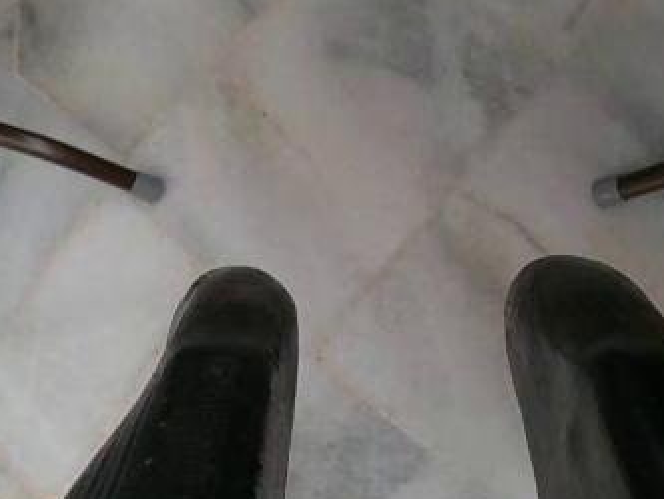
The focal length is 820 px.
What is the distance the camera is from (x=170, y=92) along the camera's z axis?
0.844 metres

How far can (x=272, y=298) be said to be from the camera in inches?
3.50

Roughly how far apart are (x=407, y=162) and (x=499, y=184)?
0.087 meters

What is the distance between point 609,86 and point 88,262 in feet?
1.698

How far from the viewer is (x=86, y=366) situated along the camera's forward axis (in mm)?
773

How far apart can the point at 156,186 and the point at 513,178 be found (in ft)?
1.111

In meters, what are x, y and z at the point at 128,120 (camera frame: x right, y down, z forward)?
(-0.205, -0.128, 0.843)

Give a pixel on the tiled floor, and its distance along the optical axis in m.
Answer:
[363,30], 0.828 m

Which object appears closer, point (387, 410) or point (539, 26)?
point (387, 410)

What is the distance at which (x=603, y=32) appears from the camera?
0.792m

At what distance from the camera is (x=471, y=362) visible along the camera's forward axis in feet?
2.316

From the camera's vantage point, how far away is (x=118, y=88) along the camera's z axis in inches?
33.70

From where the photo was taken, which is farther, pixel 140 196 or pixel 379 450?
pixel 140 196

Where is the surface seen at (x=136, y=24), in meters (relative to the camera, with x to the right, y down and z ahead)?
(-0.204, -0.232, 0.876)

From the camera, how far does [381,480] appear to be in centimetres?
69.0

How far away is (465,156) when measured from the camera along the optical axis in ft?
2.516

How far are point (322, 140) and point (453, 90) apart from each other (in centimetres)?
13.3

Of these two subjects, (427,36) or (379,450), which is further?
(427,36)
